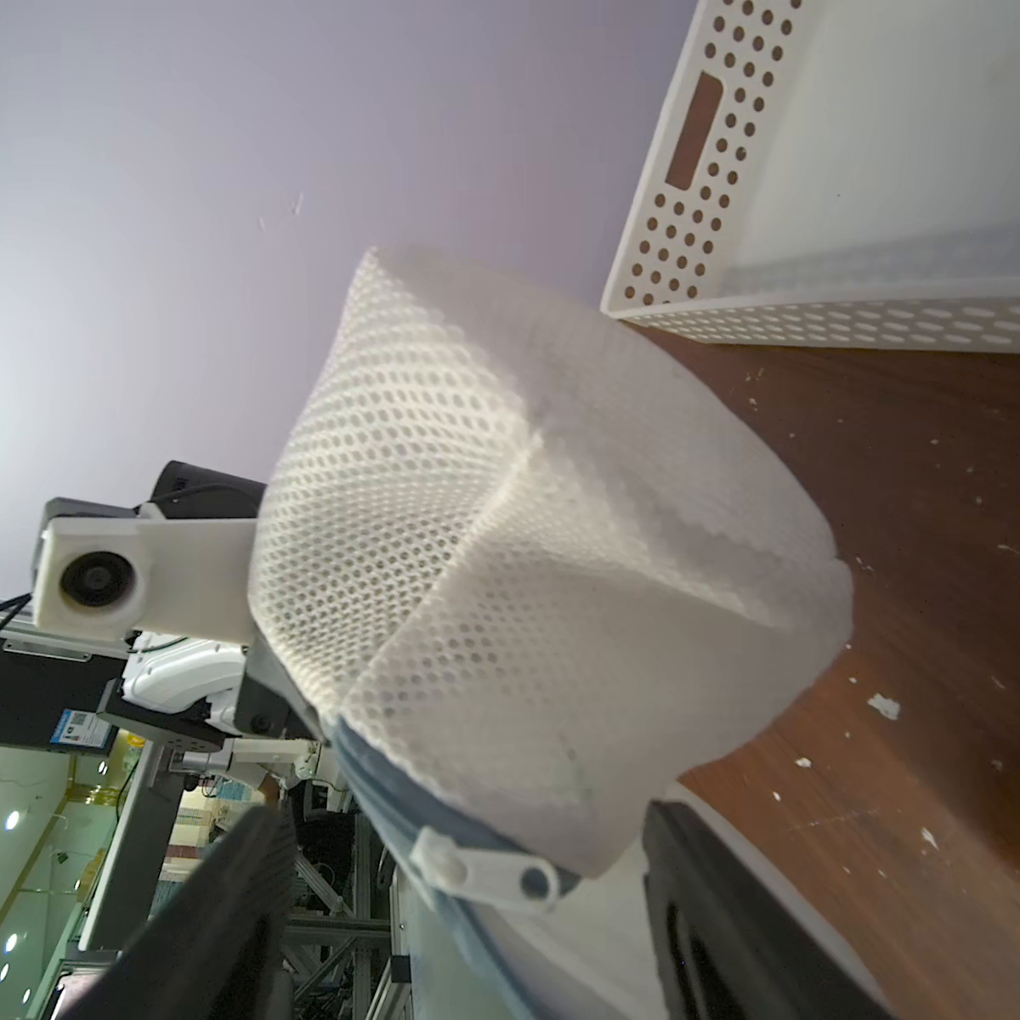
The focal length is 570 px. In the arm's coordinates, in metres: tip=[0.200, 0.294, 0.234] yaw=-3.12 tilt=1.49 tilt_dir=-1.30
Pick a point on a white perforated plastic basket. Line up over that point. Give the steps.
White perforated plastic basket: pixel (951, 175)
Where the gripper would land: right of the picture
Offset right in the picture ≈ 0.107 m, ignoring height (the point only appears left of the landing spot because of the viewpoint)
Offset up in the picture ≈ 0.261 m
Picture right, in the arm's axes = (cos(yaw), sin(yaw)) = (cos(-3.12), sin(-3.12)) = (-1.000, -0.022)
Picture up, in the arm's axes = (-sin(yaw), cos(yaw)) = (0.022, -1.000)
Move = offset right × picture right + offset up × picture up = 0.107 × (-1.000, -0.022) + 0.261 × (0.022, -1.000) = (-0.101, -0.263) m
Goal = tip + move = (0.200, 0.294) + (-0.101, -0.263) = (0.099, 0.031) m
Length of the move = √((-0.101)² + (-0.263)²) = 0.282 m
Lined up to begin with (within 0.02 m)? 0.282 ≥ 0.02, so no
